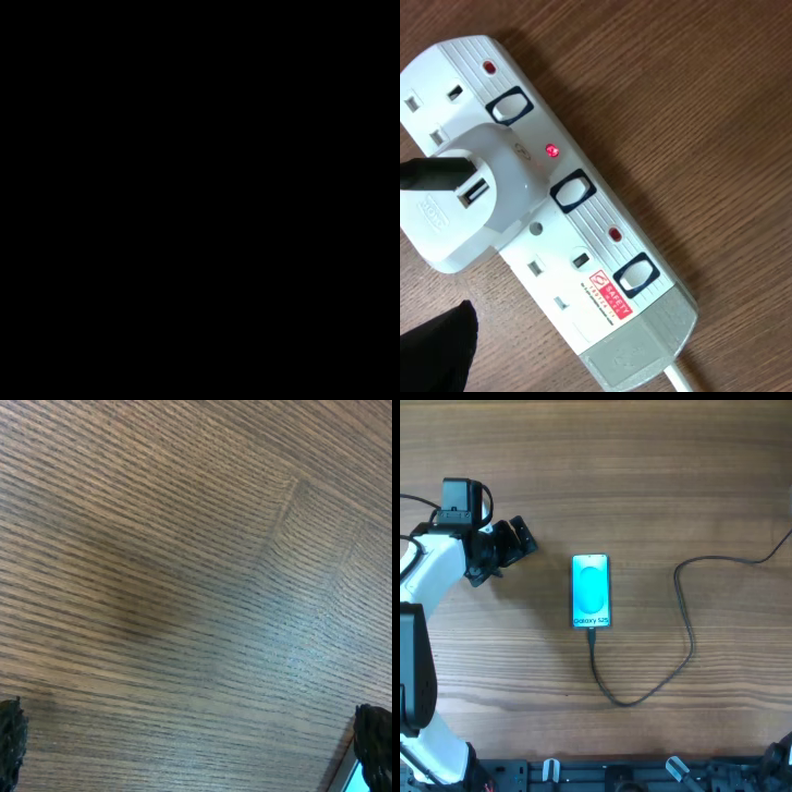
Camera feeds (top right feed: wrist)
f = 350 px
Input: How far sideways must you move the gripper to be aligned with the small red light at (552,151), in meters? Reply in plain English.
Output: Compared with the fingertips, the small red light at (552,151) sits off to the side by 0.049 m to the left.
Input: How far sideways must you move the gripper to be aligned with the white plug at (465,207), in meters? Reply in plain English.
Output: Compared with the fingertips, the white plug at (465,207) sits off to the side by 0.078 m to the left.
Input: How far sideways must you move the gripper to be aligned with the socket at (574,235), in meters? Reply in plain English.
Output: Compared with the fingertips, the socket at (574,235) sits off to the side by 0.037 m to the left.
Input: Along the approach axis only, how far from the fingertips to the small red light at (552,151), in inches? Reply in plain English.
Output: Counting only the direction the gripper points, the small red light at (552,151) is ahead of the jaw tips by 4.1 in.
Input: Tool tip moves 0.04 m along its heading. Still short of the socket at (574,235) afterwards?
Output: yes
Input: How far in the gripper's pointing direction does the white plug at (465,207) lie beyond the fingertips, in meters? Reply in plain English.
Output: Along the tool axis, the white plug at (465,207) sits beyond the tool tip by 0.063 m.
